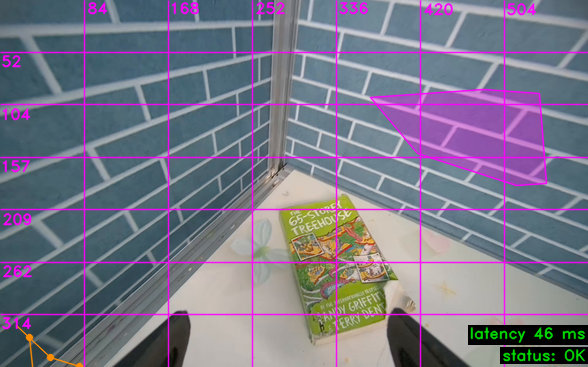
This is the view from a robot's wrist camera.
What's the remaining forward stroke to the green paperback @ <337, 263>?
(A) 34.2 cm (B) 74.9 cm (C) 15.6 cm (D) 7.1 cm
(C)
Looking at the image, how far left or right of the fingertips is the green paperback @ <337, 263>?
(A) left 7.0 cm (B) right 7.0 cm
(B)
